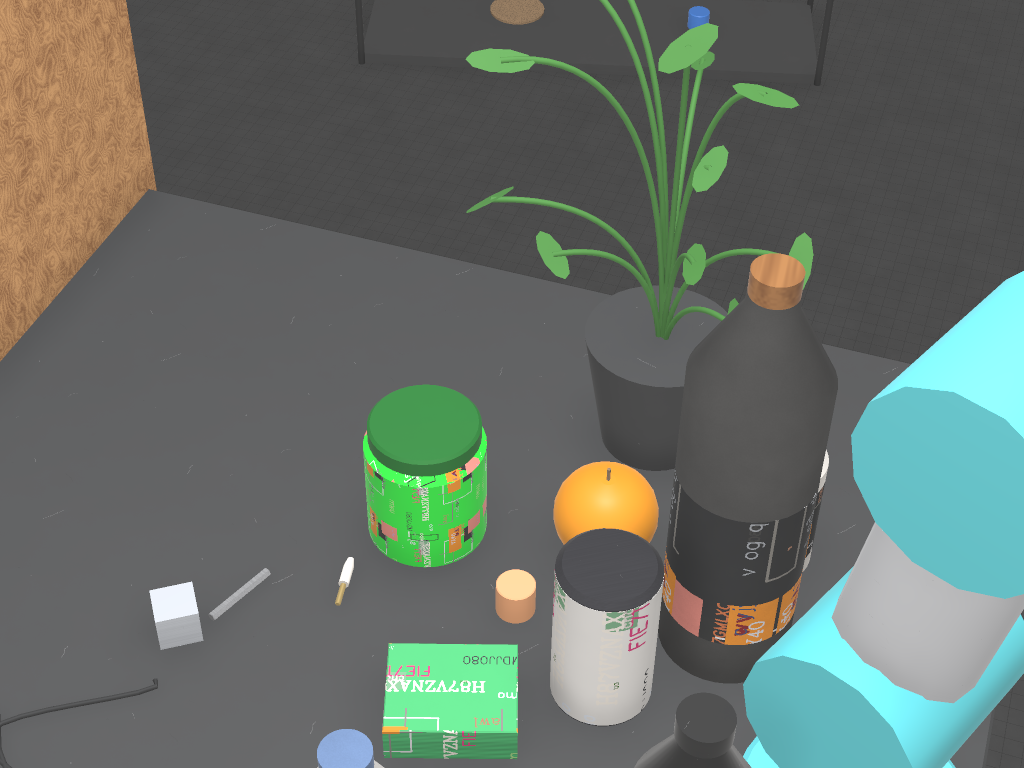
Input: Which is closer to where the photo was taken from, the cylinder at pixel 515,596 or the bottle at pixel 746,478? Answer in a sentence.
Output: When the cylinder at pixel 515,596 and the bottle at pixel 746,478 are compared by distance to the camera, the closer is the bottle.
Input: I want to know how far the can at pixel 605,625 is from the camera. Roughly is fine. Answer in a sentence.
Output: The depth of the can at pixel 605,625 is 100 cm.
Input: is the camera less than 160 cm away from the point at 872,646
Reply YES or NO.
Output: YES
